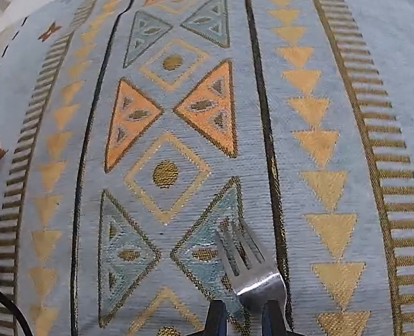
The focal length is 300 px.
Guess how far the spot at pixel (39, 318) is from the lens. 16.2 cm
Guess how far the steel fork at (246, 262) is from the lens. 14.3 cm
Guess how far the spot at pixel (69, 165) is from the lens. 20.7 cm
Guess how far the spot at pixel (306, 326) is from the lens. 12.7 cm
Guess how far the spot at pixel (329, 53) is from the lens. 20.2 cm
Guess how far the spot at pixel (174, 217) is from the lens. 17.0 cm
